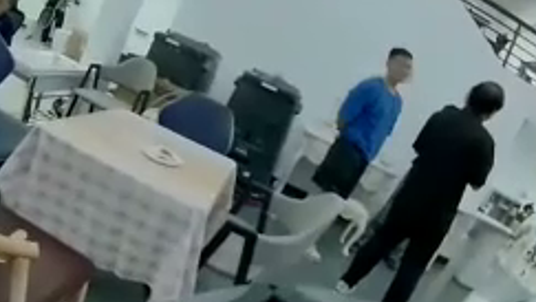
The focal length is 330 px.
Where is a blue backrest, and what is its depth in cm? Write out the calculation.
Location: (197, 117)
Opposite edges: (169, 106), (232, 133)
Span in pixels = √((232 - 169)² + (133 - 106)²) = 69 px
True span ≈ 38.8 cm
Depth = focal length · true span / span in pixels = 330 · 38.8 / 69 = 185.6 cm
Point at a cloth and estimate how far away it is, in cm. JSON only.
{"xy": [80, 177], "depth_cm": 94.1}
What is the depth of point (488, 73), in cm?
320.4
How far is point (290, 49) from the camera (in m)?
3.334
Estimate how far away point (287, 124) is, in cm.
275.8
